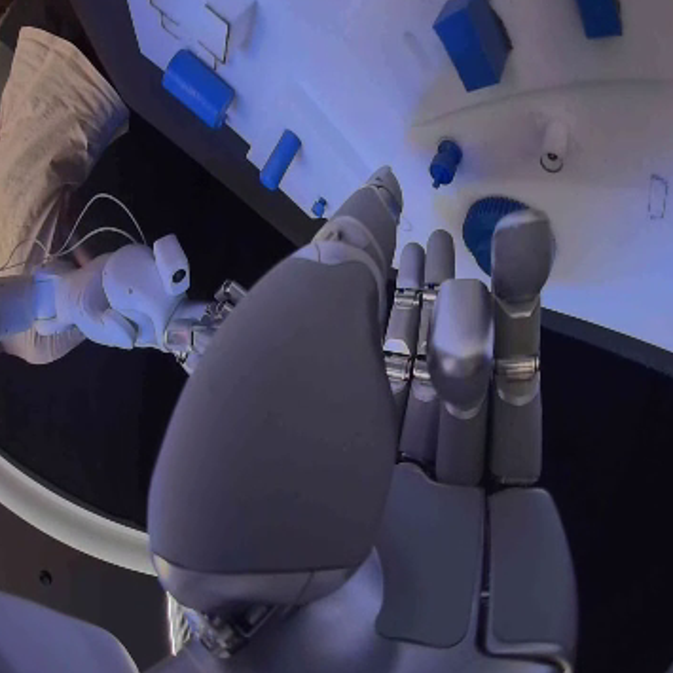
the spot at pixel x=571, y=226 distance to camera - 10 cm
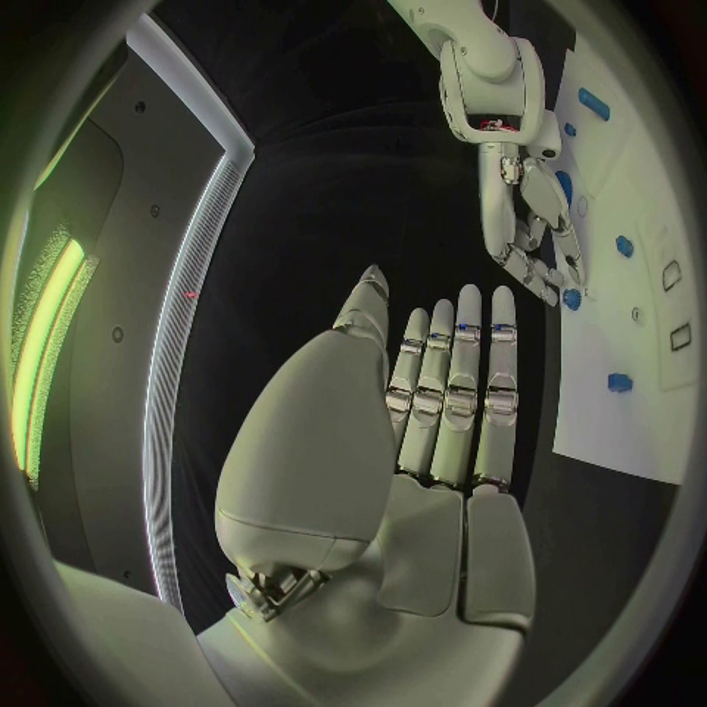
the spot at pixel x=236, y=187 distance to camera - 104 cm
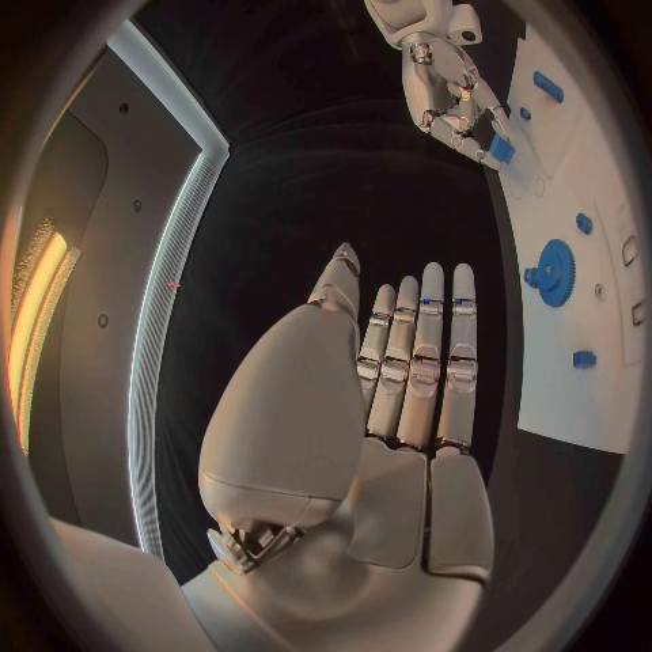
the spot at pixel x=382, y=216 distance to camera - 56 cm
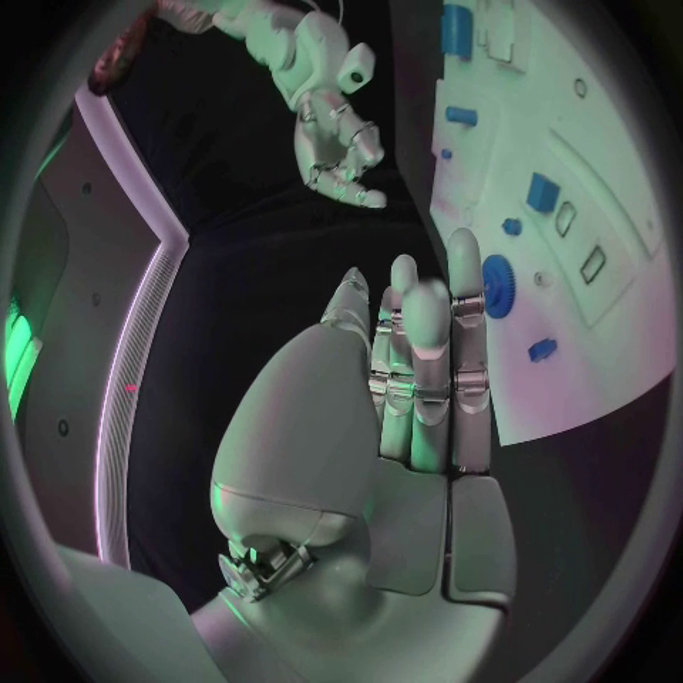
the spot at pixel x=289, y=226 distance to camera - 88 cm
